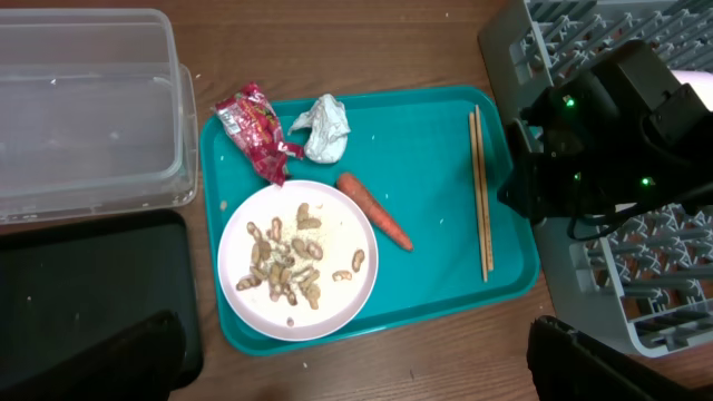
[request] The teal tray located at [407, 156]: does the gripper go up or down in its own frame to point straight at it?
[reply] down
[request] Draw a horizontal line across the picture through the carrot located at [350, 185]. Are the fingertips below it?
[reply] yes
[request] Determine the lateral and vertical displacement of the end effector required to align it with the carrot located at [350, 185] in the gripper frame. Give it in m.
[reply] 0.010 m left / 0.108 m down
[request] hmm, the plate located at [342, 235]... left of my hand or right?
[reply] left
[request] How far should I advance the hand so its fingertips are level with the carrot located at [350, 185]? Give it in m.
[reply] 0.341 m
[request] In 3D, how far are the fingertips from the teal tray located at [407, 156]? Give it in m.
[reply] 0.421 m
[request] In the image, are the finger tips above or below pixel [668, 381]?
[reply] above
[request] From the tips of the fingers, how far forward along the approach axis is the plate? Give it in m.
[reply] 0.316 m
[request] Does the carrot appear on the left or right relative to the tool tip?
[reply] left
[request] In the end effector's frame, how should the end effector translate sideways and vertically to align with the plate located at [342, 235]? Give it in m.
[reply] 0.020 m left / 0.165 m down
